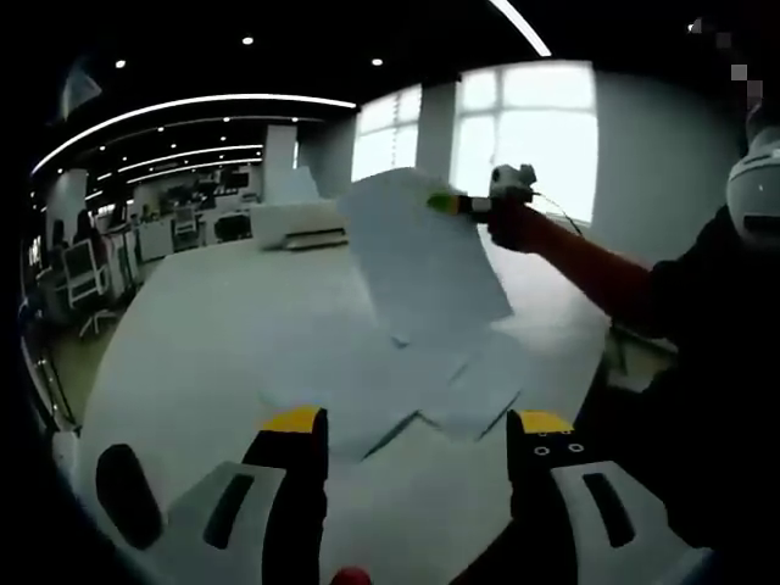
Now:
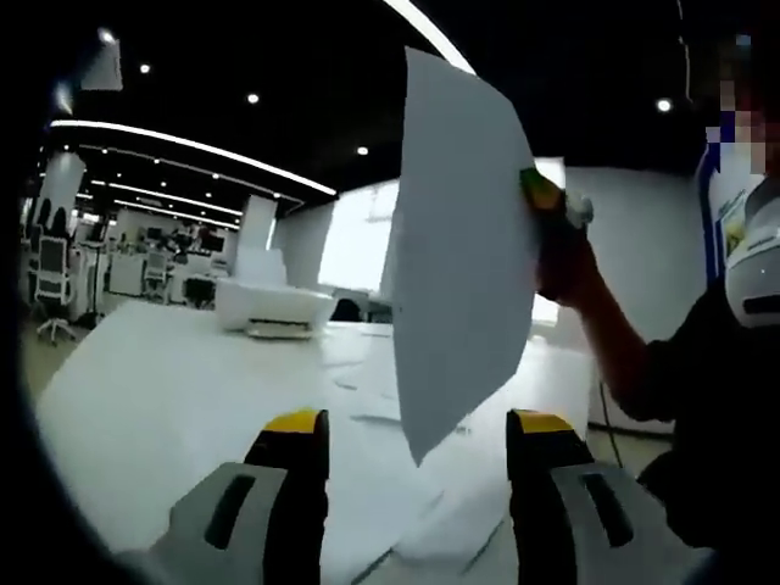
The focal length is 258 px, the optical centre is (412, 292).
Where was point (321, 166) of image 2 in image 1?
[336, 83]
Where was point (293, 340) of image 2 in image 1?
[330, 246]
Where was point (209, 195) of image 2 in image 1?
[223, 139]
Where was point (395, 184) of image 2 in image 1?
[416, 90]
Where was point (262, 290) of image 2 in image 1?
[295, 206]
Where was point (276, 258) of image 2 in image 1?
[304, 175]
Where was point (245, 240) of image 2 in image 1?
[271, 167]
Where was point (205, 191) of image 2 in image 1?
[219, 136]
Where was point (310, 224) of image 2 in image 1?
[334, 138]
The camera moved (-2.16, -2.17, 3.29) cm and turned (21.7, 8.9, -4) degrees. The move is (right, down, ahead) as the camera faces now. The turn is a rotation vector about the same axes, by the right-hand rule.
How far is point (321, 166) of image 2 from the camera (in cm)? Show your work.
Same point in image 1: (336, 83)
Lens distortion: too large to triangulate
Depth by eye ≈ 401.7 cm
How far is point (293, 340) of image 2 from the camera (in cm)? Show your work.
Same point in image 1: (330, 246)
Lens distortion: too large to triangulate
Depth by eye ≈ 74.3 cm
